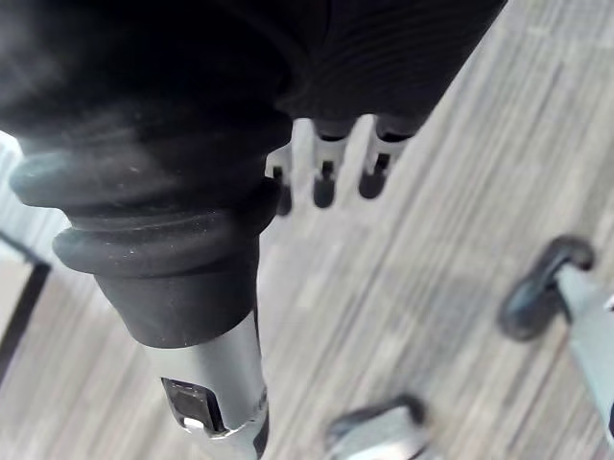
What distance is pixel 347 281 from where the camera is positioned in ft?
1.709

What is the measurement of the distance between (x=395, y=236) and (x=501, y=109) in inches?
11.08

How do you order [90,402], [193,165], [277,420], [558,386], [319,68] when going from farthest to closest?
[90,402]
[277,420]
[558,386]
[319,68]
[193,165]

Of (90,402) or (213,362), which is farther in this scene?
(90,402)

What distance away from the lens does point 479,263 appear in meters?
0.470

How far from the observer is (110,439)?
2.027 ft

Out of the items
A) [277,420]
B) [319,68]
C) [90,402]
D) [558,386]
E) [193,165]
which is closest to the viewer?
[193,165]

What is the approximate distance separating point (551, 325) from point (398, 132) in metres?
0.484

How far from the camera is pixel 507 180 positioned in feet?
1.561

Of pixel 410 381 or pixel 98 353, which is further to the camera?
pixel 98 353

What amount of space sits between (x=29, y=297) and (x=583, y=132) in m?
1.259

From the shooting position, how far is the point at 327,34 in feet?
0.206

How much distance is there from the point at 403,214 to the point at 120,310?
504 millimetres

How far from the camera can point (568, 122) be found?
0.464 metres

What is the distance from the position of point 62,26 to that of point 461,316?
54.2 cm

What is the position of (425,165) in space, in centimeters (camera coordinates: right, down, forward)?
(22.5, -13.5, 51.5)

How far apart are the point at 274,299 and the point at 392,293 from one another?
217 millimetres

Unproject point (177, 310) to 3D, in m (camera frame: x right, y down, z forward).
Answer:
(-0.027, 0.016, 0.065)

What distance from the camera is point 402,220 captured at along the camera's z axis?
51.1 centimetres

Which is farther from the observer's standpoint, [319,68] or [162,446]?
[162,446]

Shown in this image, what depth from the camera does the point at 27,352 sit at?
2.392 feet

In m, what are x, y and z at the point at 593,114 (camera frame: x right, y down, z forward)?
(0.476, -0.205, 0.455)

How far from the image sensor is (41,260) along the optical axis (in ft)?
2.508
